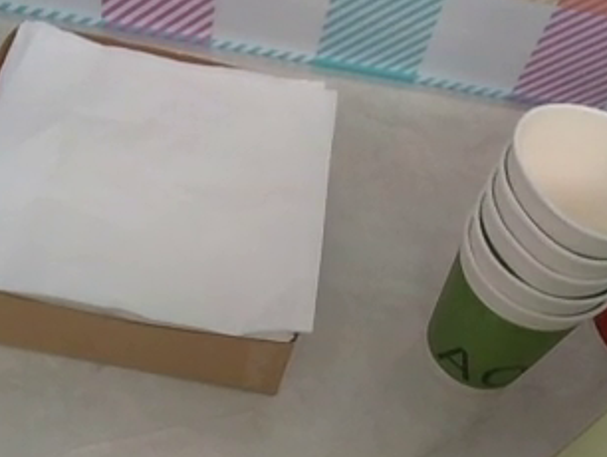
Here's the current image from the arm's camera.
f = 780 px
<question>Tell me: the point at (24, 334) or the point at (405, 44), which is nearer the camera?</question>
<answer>The point at (24, 334)</answer>
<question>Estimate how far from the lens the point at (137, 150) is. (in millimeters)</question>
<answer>466 millimetres</answer>
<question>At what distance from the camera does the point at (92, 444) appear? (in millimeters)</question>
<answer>409 millimetres</answer>
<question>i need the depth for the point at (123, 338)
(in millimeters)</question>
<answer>415 millimetres</answer>
